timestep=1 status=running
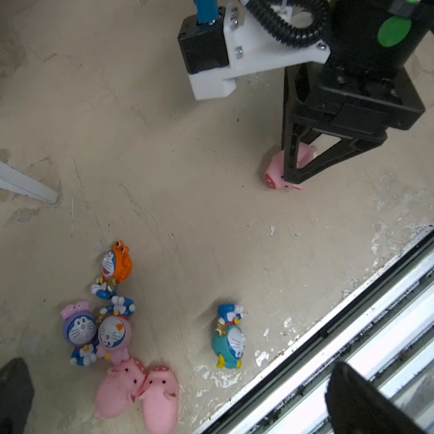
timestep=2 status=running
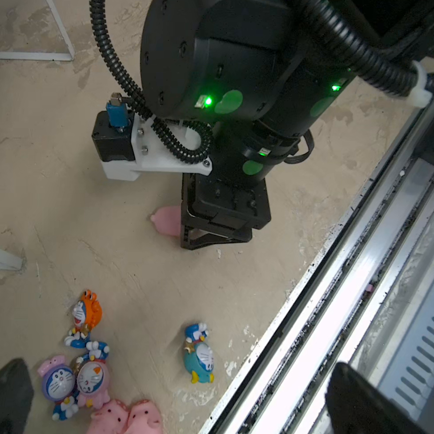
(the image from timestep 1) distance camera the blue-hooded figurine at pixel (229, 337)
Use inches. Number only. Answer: 9.7
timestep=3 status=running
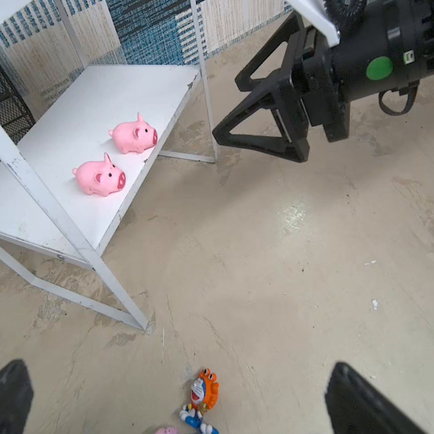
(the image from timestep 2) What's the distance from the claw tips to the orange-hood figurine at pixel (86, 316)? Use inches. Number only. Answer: 8.8
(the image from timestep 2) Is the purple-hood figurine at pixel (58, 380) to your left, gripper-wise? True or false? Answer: True
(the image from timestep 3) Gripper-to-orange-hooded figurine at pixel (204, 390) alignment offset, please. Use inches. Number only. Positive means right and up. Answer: +1.0, -8.0
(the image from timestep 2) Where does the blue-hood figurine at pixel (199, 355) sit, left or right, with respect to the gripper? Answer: right
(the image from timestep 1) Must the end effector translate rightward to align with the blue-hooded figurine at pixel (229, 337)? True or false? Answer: True
